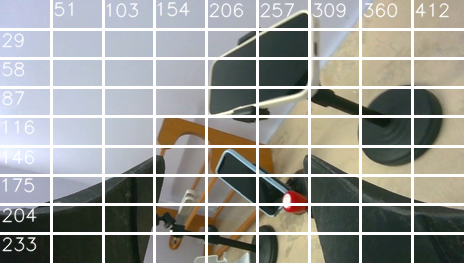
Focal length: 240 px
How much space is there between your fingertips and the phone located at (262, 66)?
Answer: It's 112 millimetres.
